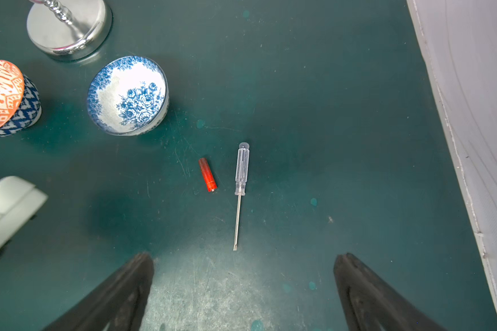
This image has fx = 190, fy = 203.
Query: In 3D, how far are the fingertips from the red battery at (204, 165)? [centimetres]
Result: around 21.7 cm
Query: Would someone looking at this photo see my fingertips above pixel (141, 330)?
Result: yes
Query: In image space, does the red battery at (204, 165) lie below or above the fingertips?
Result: above
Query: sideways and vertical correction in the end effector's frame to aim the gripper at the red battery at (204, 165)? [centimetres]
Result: 5.5 cm left; 5.8 cm down
